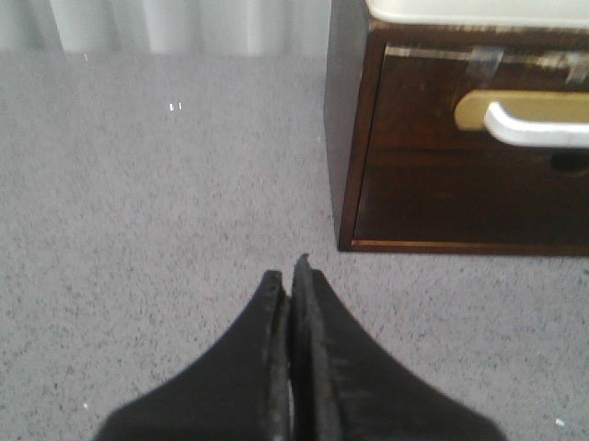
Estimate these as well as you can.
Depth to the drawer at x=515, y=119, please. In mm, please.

roughly 292 millimetres

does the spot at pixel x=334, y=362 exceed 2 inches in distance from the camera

yep

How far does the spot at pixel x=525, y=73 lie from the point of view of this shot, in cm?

roughly 29.4 centimetres

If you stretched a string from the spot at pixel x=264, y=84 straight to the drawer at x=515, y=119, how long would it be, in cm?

roughly 44.3 centimetres

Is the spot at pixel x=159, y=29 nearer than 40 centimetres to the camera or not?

nope

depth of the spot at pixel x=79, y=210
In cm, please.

roughly 45.4 centimetres

